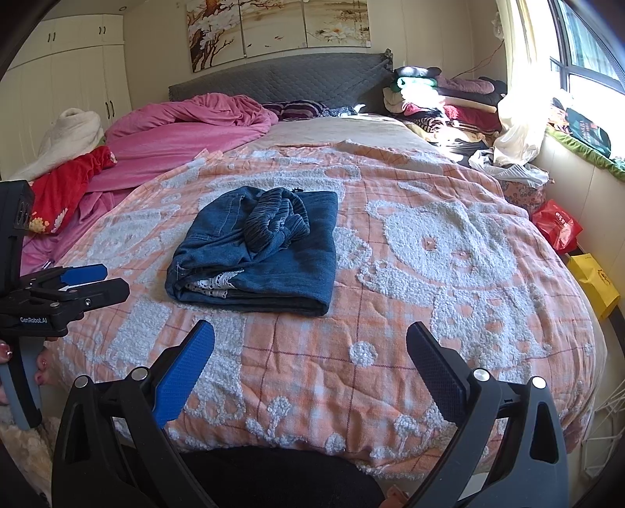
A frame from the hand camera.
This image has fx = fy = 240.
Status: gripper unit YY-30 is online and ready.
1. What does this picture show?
It shows a bedroom with folded denim lying on a patterned bed, seen from between the jaws of a gripper.
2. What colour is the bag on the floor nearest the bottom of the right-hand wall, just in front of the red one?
It is yellow.
3. I'm checking: the pink duvet at <184, 133> further than 120 cm from the camera? Format: JSON
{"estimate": false}
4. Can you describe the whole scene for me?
A large bed fills most of a bedroom, with folded denim on its cover, a heap of pink bedding on the left and a stack of folded fabrics near the headboard. Pale cupboards stand on the left, a three-part picture hangs on the back wall, and a window with a light curtain is on the right. Black gripper jaws with blue pads show at the front, and part of another gripper is at the left edge.
5. The grey headboard at <281, 82> is how far from the camera (centimeters)? Format: JSON
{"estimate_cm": 168.2}
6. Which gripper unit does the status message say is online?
Unit YY-30.
7. how far is the pink duvet at <184, 133> from the spot at <140, 338> in real life
[centimeters] Format: JSON
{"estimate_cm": 81.6}
